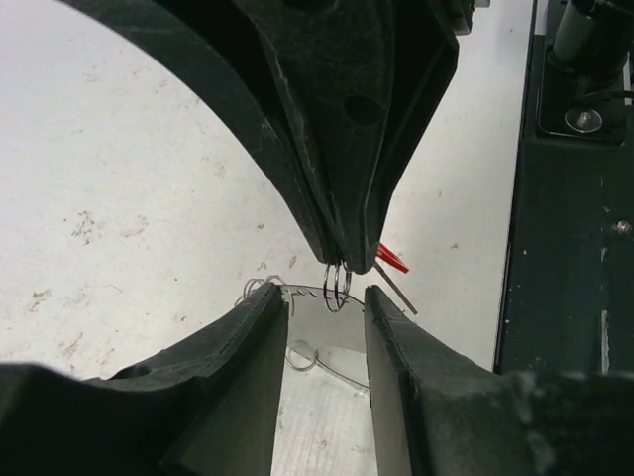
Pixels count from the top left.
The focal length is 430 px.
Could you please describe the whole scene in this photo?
Dark gripper fingers reach into view from the top and bottom of the photo, above a pale, speckled work surface. Near the middle are some thin metal loops or wires, a small shiny silvery piece and a little bit of red. Along the right side there is dark equipment with what look like screws or bolts.

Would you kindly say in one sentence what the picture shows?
The picture shows dark robotic fingers around a thin metal wire or loop, with small metallic items over a pale, marked surface.

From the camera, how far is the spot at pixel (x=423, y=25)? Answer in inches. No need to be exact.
4 inches

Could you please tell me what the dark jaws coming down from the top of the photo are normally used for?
Gripping and holding objects.

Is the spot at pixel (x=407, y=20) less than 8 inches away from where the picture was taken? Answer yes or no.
yes

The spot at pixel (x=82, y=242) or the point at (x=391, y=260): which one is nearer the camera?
the point at (x=391, y=260)

